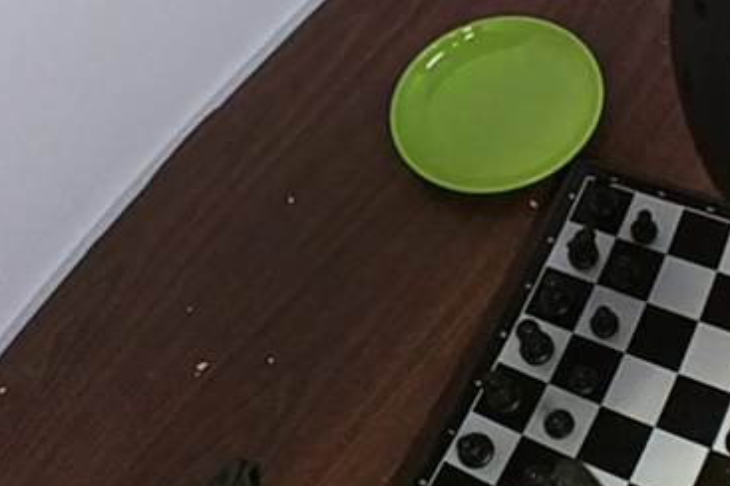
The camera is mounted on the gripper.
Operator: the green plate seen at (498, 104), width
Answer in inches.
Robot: Approx. 6.0in
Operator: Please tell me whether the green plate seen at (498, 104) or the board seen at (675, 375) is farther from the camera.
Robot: The green plate
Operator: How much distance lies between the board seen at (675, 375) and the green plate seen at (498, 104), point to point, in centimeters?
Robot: Approx. 22.5cm
